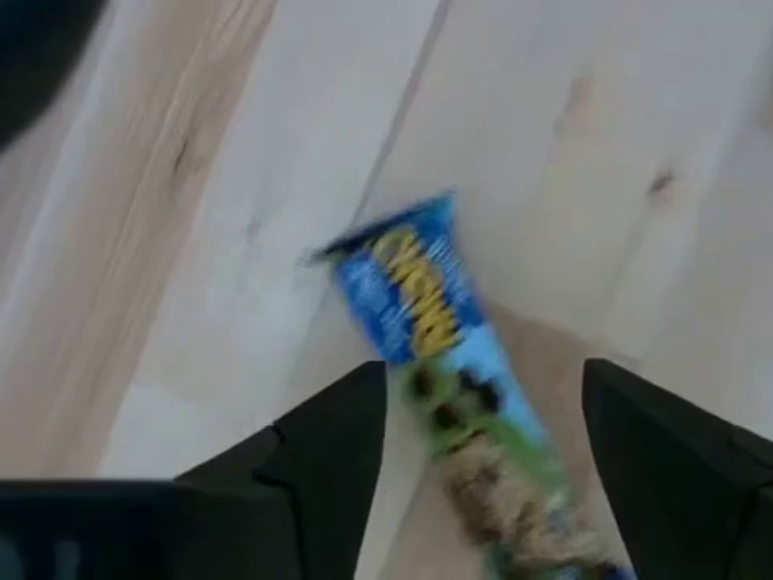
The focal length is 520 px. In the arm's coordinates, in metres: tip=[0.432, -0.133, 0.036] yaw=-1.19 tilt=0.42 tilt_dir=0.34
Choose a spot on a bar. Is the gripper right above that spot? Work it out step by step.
Bar: pixel (435, 348)
Going straight down, the gripper lands at: (478, 376)
Error right in the picture ≈ -0.011 m
Error up in the picture ≈ 0.007 m
Picture right, in the arm's axes = (cos(yaw), sin(yaw)) = (cos(-1.19), sin(-1.19)) = (0.372, -0.928)
Picture up, in the arm's axes = (-sin(yaw), cos(yaw)) = (0.928, 0.372)
Move = error right · picture right + error up · picture up = -0.011 · (0.372, -0.928) + 0.007 · (0.928, 0.372) = (0.002, 0.013) m
Target = tip + move = (0.432, -0.133) + (0.002, 0.013) = (0.434, -0.120) m
Distance to move = √(0.002² + 0.013²) = 0.013 m
Lined up (within 0.02 m)? 0.013 < 0.02, so yes
